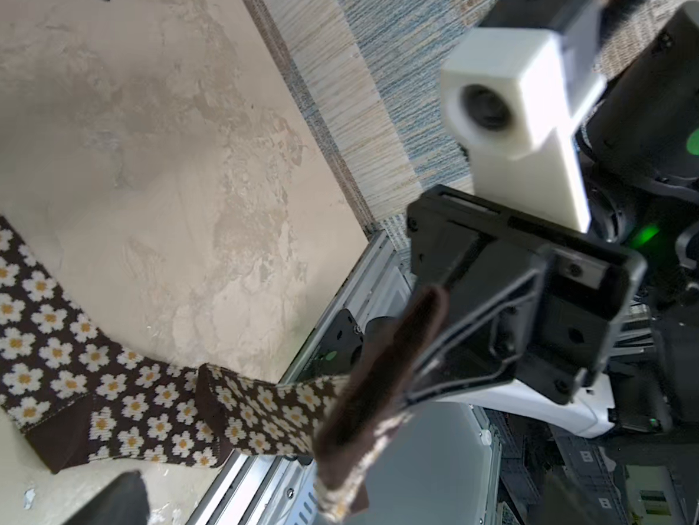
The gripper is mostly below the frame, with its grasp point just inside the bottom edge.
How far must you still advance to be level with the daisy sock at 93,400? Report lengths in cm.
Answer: Approximately 16 cm.
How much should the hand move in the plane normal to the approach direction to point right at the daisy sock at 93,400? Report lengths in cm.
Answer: Move the gripper 20 cm left and 13 cm down.
